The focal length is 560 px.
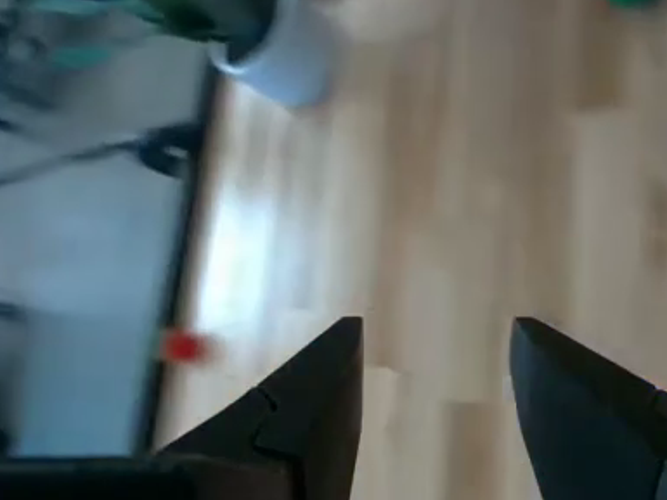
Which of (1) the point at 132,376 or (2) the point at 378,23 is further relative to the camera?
(1) the point at 132,376

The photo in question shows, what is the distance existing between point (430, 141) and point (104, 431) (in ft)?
7.124

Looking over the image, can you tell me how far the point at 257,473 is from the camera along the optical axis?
46mm

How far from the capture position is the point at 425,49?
46.8 centimetres

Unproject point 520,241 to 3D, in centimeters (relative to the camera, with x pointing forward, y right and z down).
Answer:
(36.7, 12.7, -0.6)

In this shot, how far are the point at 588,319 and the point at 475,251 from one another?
0.304 ft

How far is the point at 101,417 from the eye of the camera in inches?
89.70

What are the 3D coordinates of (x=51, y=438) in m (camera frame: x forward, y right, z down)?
(2.482, -1.171, 0.791)

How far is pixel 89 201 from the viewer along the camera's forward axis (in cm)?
282.8

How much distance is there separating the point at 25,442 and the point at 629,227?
2893 mm

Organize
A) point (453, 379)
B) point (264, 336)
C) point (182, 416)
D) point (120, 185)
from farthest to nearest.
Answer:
point (120, 185), point (182, 416), point (264, 336), point (453, 379)

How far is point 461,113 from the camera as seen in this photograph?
1.399 feet

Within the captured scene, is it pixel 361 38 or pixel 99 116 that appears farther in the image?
pixel 99 116

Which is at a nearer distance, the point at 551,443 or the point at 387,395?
the point at 551,443

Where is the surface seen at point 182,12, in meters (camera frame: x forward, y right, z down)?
(0.447, -0.115, -0.184)

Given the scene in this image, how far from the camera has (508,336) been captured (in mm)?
357

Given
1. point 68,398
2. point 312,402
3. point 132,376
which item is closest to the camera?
point 312,402

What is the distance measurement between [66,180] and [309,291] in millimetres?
2922

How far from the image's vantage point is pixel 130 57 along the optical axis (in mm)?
2935

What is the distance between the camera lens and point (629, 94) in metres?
0.340

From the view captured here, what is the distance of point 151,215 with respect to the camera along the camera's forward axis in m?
2.410

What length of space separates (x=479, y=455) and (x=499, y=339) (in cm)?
7.5

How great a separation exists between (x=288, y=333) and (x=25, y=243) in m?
3.133
